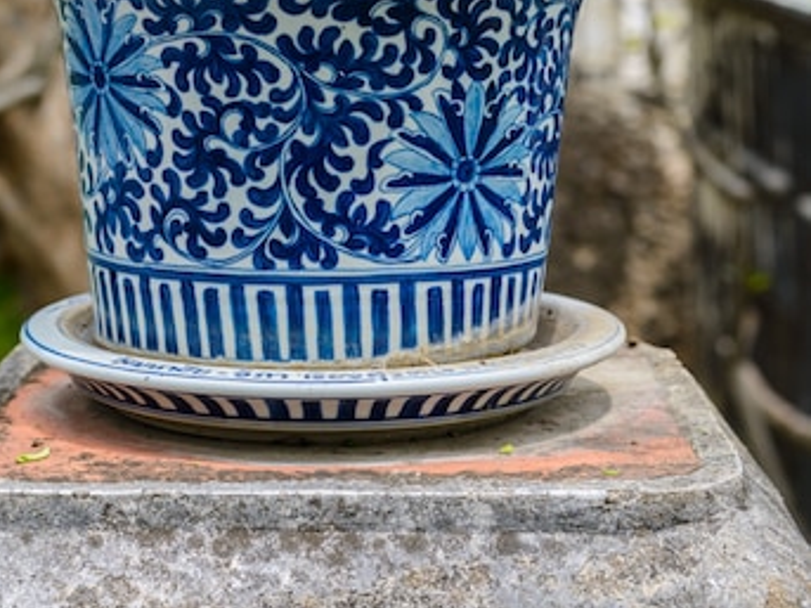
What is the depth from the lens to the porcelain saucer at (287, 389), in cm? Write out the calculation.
Opposite edges: (24, 347), (625, 343)
Physical size across the line of sight ≈ 23.1 cm
Size in pixels = √((625 − 24)² + (347 − 343)²) = 601 px
Focal length ≈ 3300 px
Depth = focal length × physical size / size in pixels = 3300 × 23.1 / 601 = 126.8 cm
